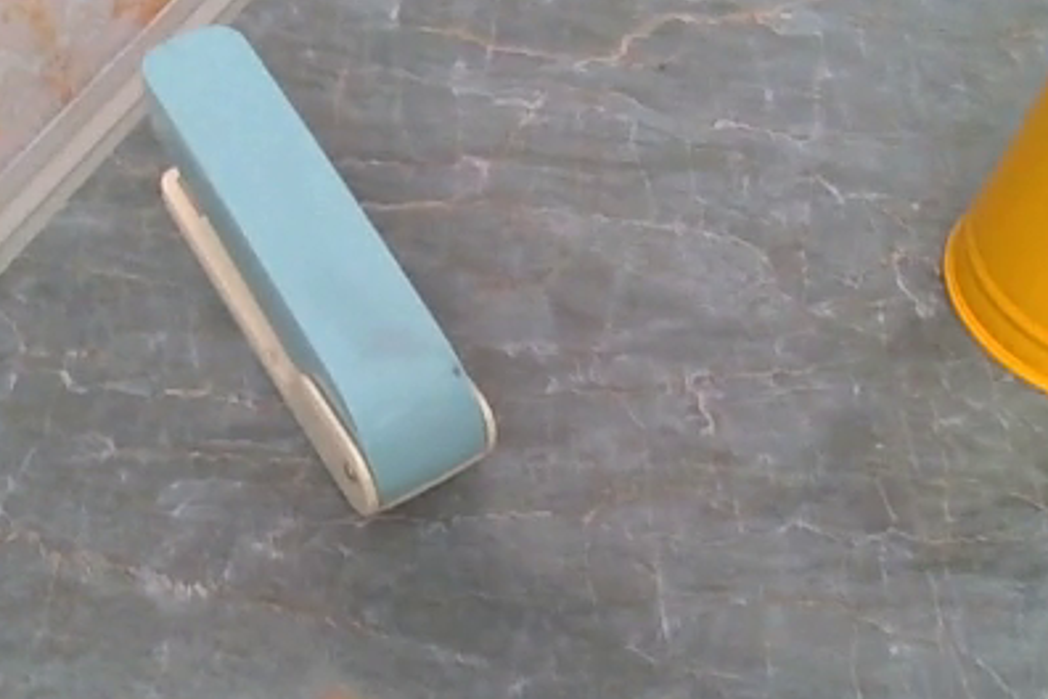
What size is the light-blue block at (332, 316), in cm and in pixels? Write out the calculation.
Real span ~ 15.1 cm
Endpoints: (165, 45), (436, 484)
Apparent span = sqrt((436 - 165)**2 + (484 - 45)**2) = 516 px
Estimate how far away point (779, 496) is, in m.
0.297
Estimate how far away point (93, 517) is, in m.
0.295
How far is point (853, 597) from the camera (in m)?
0.281
